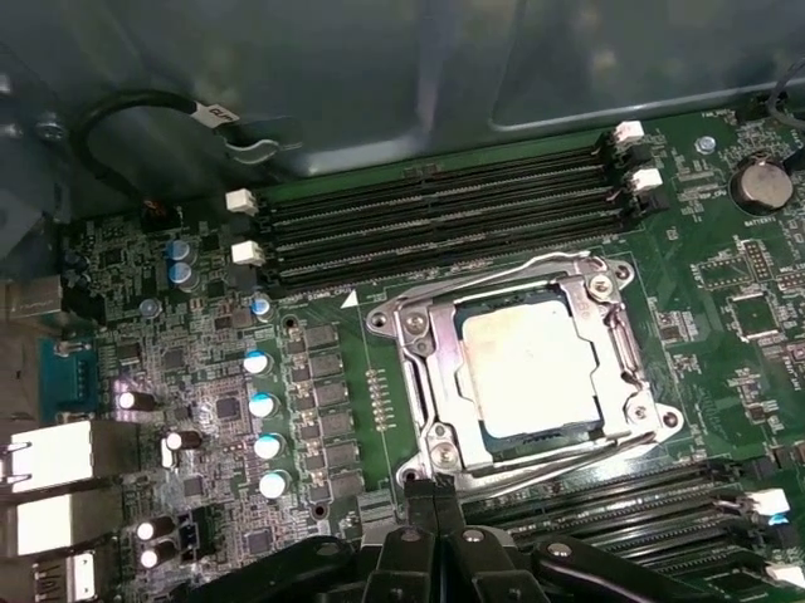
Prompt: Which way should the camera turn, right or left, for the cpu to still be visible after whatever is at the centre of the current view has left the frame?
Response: right

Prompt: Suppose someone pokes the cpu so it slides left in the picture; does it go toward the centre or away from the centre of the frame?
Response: toward the centre

